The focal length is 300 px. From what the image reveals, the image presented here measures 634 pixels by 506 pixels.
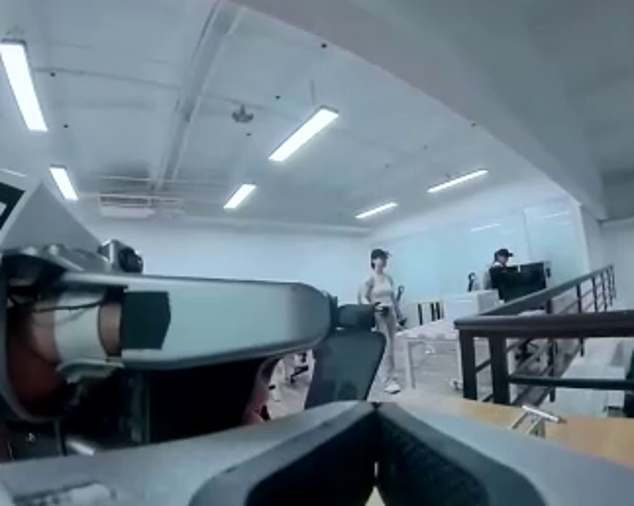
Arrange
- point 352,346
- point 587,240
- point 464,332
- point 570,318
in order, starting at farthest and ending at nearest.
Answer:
1. point 587,240
2. point 352,346
3. point 464,332
4. point 570,318

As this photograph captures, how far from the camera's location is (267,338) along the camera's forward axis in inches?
4.08

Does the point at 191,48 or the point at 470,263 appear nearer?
the point at 191,48

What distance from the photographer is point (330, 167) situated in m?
5.438

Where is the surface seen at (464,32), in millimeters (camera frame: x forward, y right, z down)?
(1287, 762, -1249)

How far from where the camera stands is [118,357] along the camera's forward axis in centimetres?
9.2

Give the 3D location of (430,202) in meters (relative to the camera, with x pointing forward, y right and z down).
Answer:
(5.781, 2.336, -1.056)

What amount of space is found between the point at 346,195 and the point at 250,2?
5.792 meters

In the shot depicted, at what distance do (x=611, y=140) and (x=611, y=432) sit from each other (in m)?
5.829

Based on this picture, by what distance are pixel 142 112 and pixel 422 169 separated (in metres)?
4.861

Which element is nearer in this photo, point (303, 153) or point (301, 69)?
point (301, 69)

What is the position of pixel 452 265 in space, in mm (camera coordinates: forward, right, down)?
(5266, 2577, 249)

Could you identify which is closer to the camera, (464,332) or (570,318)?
(570,318)

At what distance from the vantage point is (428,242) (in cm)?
570.5

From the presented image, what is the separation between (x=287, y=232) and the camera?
6245 mm

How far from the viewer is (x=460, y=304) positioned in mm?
2206

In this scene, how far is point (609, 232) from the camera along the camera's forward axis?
4.624 meters

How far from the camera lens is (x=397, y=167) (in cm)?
554.6

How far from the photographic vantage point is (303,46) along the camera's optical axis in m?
2.636

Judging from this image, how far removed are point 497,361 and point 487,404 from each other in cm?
20.9

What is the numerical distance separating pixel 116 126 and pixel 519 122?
14.209 ft

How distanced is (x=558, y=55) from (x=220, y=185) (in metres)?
5.740

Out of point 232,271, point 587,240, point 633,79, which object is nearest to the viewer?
point 633,79
